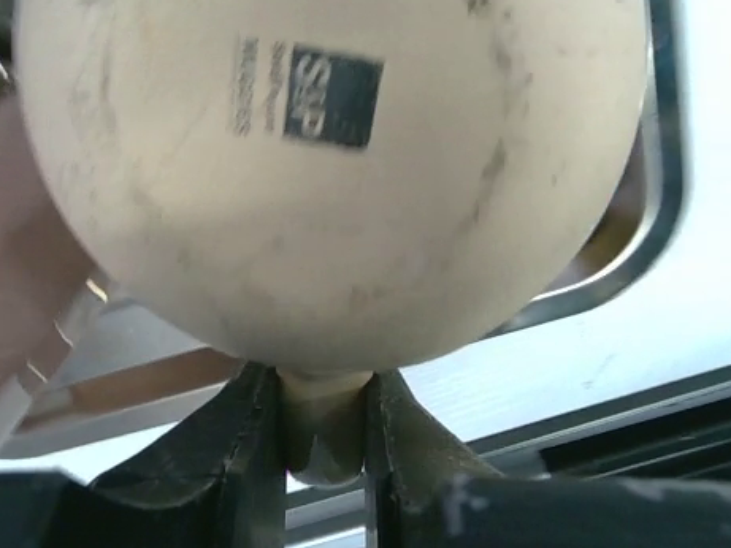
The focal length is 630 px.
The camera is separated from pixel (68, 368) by 0.206 metres.
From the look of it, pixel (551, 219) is 0.081 metres from the camera.
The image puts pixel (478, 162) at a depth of 0.075 metres.
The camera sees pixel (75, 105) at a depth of 0.074 metres.
